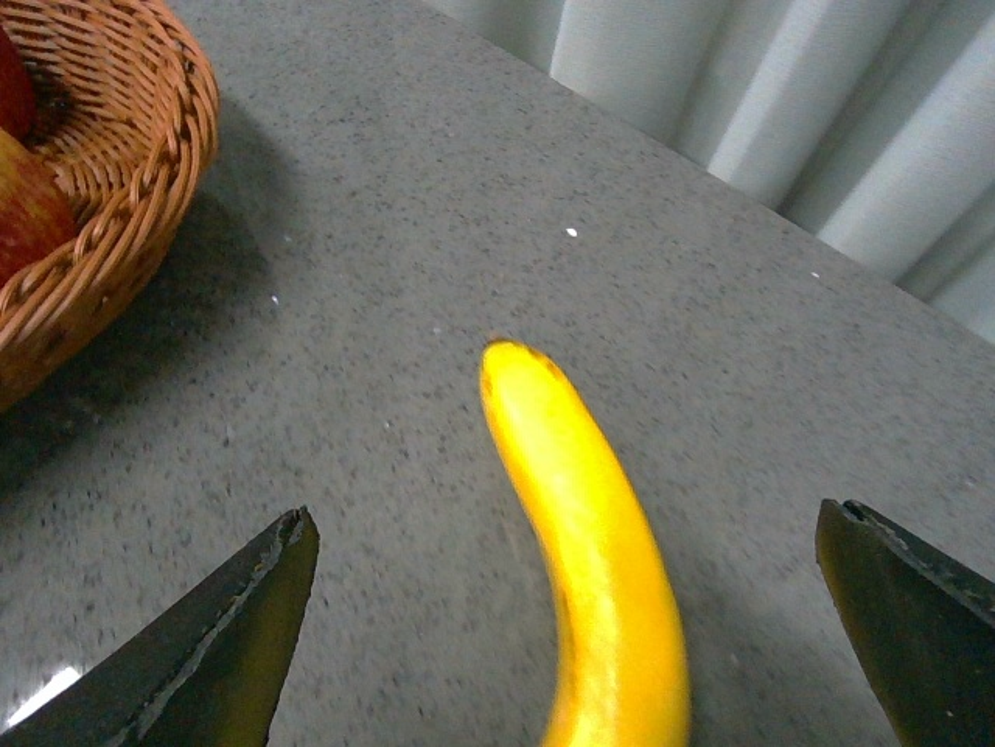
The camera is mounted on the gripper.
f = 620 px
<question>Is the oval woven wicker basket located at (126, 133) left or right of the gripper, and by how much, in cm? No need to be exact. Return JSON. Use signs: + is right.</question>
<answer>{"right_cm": -19}</answer>
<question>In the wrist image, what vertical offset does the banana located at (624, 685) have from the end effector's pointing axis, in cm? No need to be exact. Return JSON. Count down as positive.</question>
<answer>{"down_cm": 9}</answer>
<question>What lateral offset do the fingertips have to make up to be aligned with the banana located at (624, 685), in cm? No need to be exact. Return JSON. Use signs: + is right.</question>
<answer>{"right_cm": 3}</answer>
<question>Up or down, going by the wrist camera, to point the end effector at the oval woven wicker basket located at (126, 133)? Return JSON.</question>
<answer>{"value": "up"}</answer>
